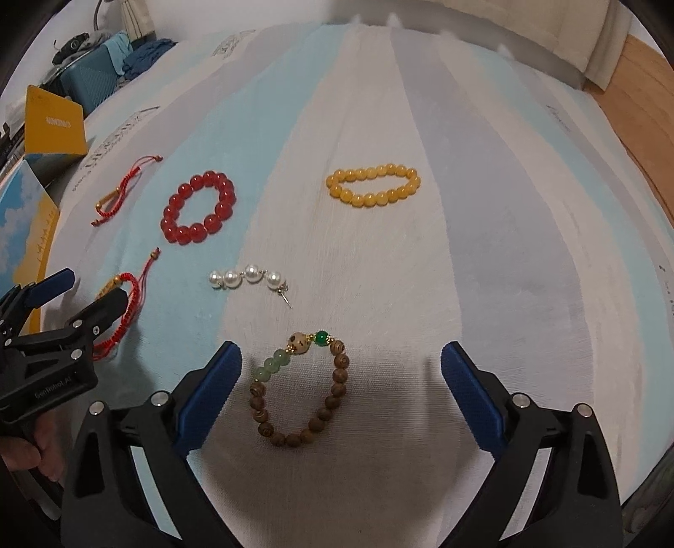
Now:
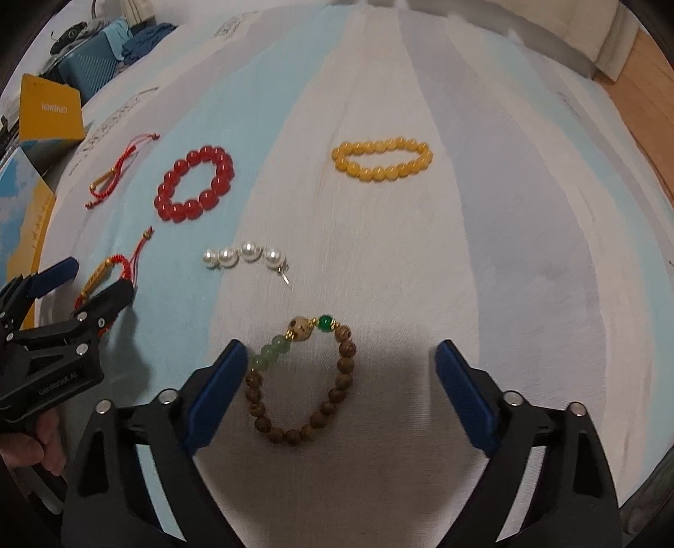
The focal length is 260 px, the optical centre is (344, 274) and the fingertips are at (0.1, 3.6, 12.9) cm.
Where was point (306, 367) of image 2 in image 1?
[304, 378]
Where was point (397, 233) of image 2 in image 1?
[387, 256]
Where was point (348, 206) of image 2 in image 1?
[341, 231]
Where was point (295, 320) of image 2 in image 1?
[295, 336]
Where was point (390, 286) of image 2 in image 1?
[379, 304]
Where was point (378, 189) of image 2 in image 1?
[369, 215]
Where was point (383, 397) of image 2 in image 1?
[375, 404]
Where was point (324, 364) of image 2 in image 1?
[321, 375]
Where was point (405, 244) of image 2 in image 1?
[393, 266]
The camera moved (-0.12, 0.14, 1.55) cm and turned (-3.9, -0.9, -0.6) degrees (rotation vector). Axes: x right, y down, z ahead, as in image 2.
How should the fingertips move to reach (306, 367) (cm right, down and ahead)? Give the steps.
Match in image 1: (304, 378)
Lens distortion: too large to triangulate
Depth ≈ 12.1 cm
Right of the camera ≈ -1.9 cm
Down from the camera ≈ 4.6 cm
From the fingertips = (right, down, depth) − fingertips = (-1.9, 4.6, 12.1) − (0.1, 3.6, 12.9) = (-2.0, 1.0, -0.8) cm
Between the fingers? yes
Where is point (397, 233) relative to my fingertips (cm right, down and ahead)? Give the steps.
Match in image 1: (387, 256)
Lens distortion: small
Without the rotation = (387, 256) rotated by (3.9, 0.9, 0.6) degrees = (392, 239)
Parallax in y = 239 − 233 = 6 px, too small to triangulate
Depth ≈ 15.6 cm
Right of the camera = (x − centre x) × depth / focal length = (397 − 344) × 15.6 / 260 = 3.2 cm
Down from the camera = (y − centre y) × depth / focal length = (233 − 274) × 15.6 / 260 = -2.5 cm
From the fingertips = (right, down, depth) − fingertips = (3.2, -2.5, 15.6) − (0.1, 3.6, 12.9) = (3.1, -6.1, 2.7) cm
Between the fingers? no
